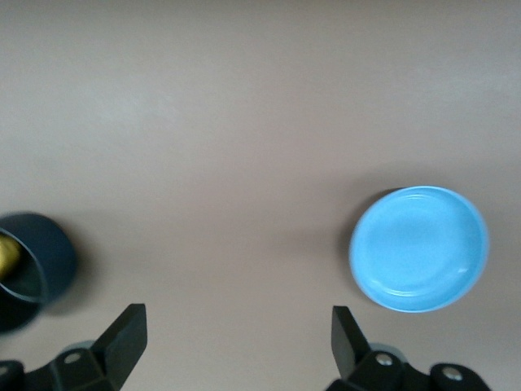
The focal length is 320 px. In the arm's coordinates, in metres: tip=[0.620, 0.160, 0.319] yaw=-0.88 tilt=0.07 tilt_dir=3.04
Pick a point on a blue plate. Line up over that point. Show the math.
Blue plate: at (418, 252)
Going straight down, the gripper lands at: (263, 201)
Error right in the image ≈ 0.241 m
Error up in the image ≈ -0.081 m
Image right, in the arm's axes = (cos(yaw), sin(yaw)) = (cos(-0.88), sin(-0.88)) = (0.637, -0.771)
Image up, in the arm's axes = (-sin(yaw), cos(yaw)) = (0.771, 0.637)
Move = error right * image right + error up * image up = 0.241 * (0.637, -0.771) + (-0.081) * (0.771, 0.637) = (0.091, -0.237) m
New position = tip + move = (0.620, 0.160) + (0.091, -0.237) = (0.711, -0.077) m
Length of the move = sqrt(0.091^2 + (-0.237)^2) = 0.254 m
Lined up to begin with (within 0.02 m)? 0.254 >= 0.02, so no
